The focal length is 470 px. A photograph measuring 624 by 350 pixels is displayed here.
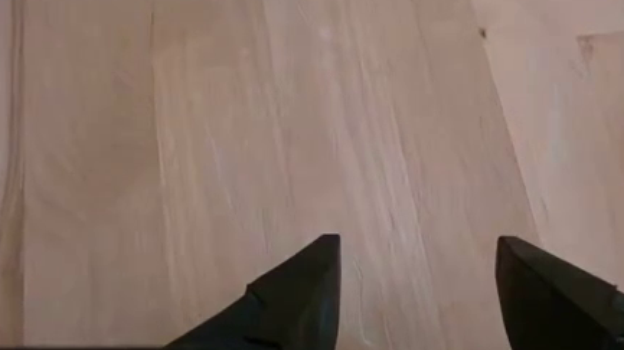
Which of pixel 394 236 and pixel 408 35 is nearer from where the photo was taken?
pixel 394 236

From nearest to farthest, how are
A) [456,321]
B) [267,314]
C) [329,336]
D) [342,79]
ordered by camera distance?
1. [267,314]
2. [329,336]
3. [456,321]
4. [342,79]

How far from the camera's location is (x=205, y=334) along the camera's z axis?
6.3 centimetres

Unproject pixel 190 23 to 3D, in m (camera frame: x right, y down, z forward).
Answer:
(-0.049, -0.062, 0.198)

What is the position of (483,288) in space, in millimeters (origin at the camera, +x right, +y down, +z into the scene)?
(65, 43, 170)

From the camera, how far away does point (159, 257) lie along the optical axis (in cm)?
17.1

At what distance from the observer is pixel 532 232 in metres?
0.18

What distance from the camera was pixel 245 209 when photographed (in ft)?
0.58

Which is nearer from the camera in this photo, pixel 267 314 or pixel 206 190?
pixel 267 314

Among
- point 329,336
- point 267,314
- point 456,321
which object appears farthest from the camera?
point 456,321

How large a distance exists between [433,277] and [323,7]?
0.12m

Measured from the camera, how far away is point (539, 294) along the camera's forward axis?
7.7cm

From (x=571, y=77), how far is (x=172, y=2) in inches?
6.93

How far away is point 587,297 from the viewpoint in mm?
69

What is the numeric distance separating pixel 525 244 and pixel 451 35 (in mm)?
132

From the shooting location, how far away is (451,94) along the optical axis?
0.630 ft

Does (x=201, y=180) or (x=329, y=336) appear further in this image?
(x=201, y=180)

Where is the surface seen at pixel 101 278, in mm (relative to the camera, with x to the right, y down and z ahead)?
(-71, 36, 169)

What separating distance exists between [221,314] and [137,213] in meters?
0.12

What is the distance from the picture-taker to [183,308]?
166 millimetres

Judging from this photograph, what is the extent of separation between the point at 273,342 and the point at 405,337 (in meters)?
0.12

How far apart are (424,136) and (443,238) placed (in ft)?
0.14

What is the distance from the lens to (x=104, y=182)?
17.8cm
